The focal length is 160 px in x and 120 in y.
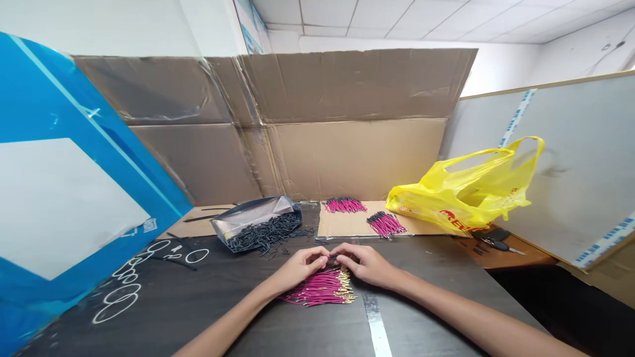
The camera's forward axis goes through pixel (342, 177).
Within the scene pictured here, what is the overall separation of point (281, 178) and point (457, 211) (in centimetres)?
56.5

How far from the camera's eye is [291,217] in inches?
20.18

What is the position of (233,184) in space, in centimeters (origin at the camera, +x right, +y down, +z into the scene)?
(-41.1, 3.7, 59.2)

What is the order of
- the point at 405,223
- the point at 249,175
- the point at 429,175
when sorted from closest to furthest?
the point at 429,175
the point at 405,223
the point at 249,175

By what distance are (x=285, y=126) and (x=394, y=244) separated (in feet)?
1.88

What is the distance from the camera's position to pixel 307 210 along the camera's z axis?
60.6cm

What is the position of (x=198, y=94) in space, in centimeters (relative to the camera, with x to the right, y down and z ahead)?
(-38.0, -29.2, 41.4)

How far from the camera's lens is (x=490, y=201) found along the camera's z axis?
1.265ft

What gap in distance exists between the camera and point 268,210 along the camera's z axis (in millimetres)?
516

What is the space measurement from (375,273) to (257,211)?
0.40 metres

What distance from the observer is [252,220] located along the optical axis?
0.48 meters

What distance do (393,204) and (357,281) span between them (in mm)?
322

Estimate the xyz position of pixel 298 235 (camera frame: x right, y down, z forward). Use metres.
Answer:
(-0.131, 0.229, 0.465)

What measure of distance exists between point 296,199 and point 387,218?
371 mm

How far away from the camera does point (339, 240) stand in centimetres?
44.0

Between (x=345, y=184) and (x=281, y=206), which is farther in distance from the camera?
(x=345, y=184)

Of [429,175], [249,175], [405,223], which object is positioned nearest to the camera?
[429,175]

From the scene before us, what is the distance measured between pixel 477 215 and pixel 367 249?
0.24 m

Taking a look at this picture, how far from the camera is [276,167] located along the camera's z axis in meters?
0.58

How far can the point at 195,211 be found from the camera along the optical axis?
23.48 inches

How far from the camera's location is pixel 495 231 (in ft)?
1.50

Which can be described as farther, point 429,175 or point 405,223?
point 405,223

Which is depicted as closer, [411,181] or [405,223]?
[405,223]
